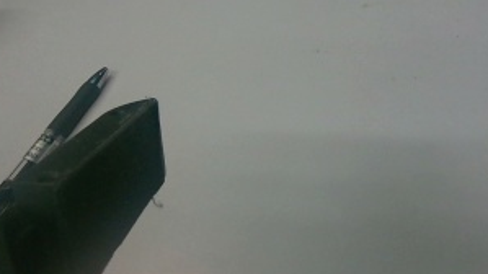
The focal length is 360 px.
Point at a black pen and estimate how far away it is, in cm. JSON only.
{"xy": [66, 121], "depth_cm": 22.2}
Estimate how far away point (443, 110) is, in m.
0.187
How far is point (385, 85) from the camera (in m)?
0.203
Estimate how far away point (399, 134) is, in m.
0.183
